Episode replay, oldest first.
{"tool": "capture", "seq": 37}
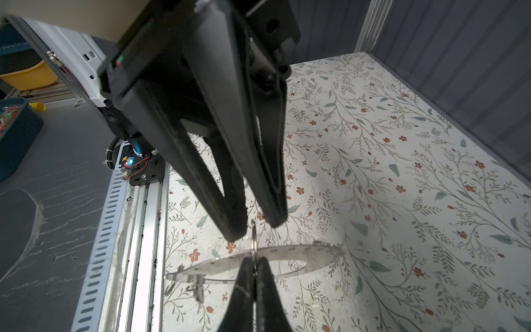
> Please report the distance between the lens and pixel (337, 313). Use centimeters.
26.9 cm
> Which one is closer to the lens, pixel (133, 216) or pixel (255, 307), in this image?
pixel (255, 307)
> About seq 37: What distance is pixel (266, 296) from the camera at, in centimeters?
6.7 cm
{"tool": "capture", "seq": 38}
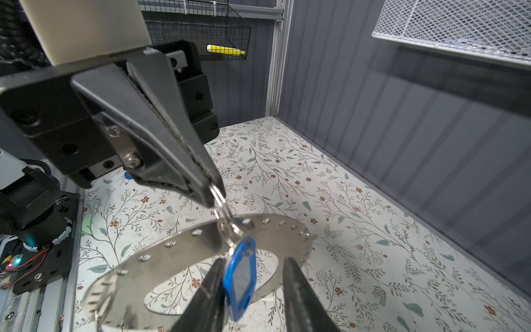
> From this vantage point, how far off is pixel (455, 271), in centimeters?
38.6 cm
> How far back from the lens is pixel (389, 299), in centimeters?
34.0 cm
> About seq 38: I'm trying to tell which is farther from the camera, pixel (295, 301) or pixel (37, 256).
pixel (37, 256)
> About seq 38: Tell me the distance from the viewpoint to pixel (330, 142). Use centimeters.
69.8 cm
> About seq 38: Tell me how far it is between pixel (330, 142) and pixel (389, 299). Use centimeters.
47.2 cm
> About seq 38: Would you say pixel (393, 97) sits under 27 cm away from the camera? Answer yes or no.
no
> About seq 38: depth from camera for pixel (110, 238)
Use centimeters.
39.3 cm
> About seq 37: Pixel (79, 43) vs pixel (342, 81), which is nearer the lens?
pixel (79, 43)
